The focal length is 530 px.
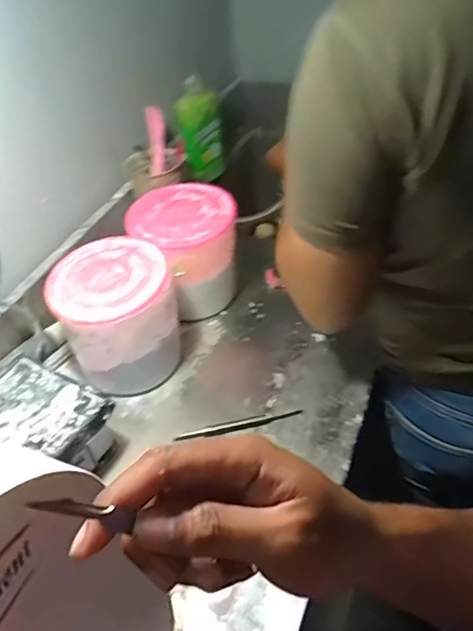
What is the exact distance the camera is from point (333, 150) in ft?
1.383

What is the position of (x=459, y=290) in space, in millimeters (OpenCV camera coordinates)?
(231, -26, 547)

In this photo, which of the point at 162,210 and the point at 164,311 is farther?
the point at 162,210

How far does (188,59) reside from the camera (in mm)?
1402

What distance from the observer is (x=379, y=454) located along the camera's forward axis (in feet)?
3.006

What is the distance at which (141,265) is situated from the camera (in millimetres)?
679

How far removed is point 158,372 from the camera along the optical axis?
80.7 centimetres

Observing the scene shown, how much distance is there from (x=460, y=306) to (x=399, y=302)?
0.073 m

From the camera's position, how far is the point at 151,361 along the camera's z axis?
0.803 m

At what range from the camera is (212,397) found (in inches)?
28.60

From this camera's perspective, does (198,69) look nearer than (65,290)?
No

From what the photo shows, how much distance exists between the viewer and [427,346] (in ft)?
2.008

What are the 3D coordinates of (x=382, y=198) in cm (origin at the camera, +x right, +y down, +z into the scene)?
(12.2, -9.8, 44.0)

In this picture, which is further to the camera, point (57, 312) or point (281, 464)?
point (57, 312)

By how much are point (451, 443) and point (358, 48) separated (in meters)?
0.479

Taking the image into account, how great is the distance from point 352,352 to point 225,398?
0.184 meters

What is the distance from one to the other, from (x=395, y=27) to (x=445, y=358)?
0.372 m

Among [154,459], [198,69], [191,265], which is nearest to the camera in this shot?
[154,459]

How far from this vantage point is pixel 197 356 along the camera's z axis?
0.774m

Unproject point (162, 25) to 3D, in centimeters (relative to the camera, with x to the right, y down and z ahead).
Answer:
(-21.0, -82.0, 147.6)

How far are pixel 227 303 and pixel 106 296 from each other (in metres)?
0.237

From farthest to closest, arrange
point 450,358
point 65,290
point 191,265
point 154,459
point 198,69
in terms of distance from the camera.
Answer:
point 198,69
point 191,265
point 65,290
point 450,358
point 154,459

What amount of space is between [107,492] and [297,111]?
0.352m
